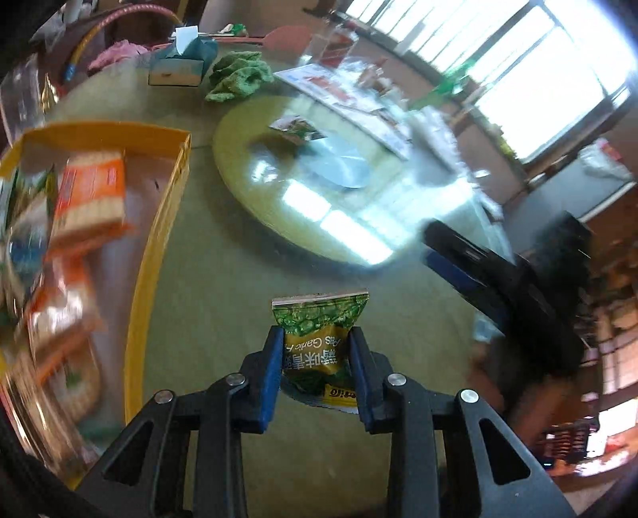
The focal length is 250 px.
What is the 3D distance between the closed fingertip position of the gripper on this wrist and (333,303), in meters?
0.025

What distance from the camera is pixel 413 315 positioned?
0.921 ft

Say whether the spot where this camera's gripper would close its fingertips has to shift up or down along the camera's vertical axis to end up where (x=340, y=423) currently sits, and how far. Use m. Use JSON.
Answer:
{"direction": "down", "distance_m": 0.107}

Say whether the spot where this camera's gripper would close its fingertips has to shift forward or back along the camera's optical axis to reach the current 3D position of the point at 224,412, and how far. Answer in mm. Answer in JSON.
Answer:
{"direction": "back", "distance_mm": 71}

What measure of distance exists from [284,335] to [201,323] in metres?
0.104

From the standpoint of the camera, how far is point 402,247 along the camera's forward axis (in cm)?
31.3

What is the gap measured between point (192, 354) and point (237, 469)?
14.6cm

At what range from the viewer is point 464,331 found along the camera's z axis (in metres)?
0.316

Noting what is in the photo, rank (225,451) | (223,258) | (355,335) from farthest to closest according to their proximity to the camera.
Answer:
(223,258)
(355,335)
(225,451)

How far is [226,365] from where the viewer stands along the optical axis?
0.575 ft

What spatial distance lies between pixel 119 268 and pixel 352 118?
1.410 feet

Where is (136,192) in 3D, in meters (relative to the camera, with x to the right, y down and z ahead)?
(-0.144, -0.062, 0.151)

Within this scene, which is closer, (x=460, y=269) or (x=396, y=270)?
(x=460, y=269)

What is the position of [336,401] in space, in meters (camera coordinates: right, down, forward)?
(0.009, 0.062, 0.105)

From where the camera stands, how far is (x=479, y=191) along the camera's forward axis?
61.4cm

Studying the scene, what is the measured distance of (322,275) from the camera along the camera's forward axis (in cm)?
24.4

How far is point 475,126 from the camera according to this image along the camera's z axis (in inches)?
41.57

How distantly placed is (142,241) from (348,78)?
657 millimetres

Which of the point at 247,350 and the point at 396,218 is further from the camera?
the point at 396,218

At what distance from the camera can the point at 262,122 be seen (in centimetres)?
27.7

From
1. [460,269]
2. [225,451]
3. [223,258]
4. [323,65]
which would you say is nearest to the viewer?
[225,451]

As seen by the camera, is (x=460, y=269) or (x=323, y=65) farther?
(x=323, y=65)

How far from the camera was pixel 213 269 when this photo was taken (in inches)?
7.85

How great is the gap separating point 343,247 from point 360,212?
0.208ft

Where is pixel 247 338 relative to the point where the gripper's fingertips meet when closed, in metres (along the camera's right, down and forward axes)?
(-0.056, 0.021, 0.061)

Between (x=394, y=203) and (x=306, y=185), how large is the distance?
0.146m

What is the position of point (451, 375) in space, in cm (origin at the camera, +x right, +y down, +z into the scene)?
(18.1, 14.1, 27.2)
